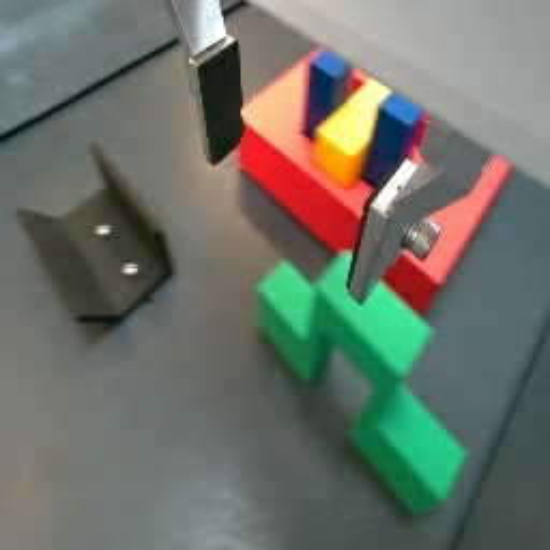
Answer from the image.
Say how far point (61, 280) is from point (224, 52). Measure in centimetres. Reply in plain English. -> Roughly 22 cm.
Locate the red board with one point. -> (306, 181)
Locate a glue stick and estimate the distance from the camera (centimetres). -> I don't see a glue stick.
